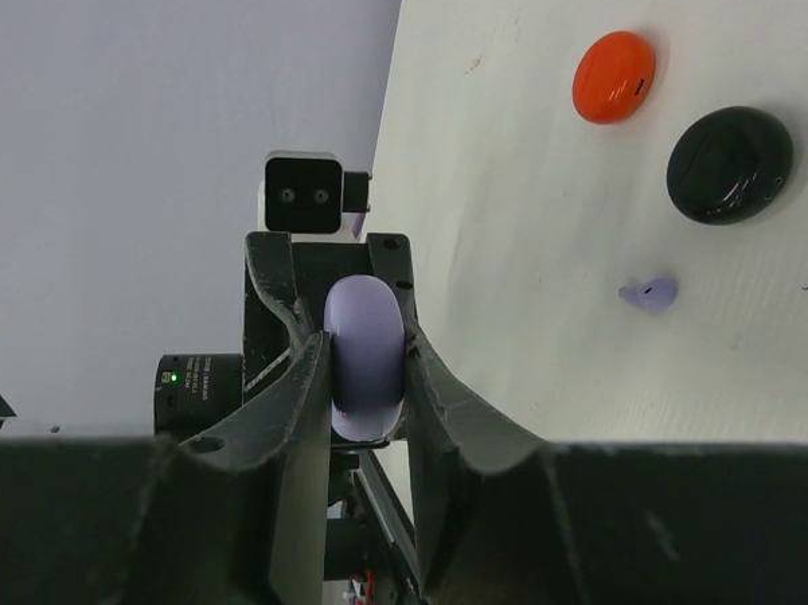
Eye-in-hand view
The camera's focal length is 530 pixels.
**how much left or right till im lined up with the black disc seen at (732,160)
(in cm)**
14.4 cm right.

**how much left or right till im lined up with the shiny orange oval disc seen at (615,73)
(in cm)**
12.8 cm right.

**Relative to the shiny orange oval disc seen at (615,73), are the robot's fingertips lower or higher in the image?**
Lower.

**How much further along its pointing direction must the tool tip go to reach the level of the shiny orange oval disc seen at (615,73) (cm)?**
17.9 cm.

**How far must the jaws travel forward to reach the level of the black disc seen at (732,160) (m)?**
0.088 m.

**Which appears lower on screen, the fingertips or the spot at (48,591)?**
The spot at (48,591).

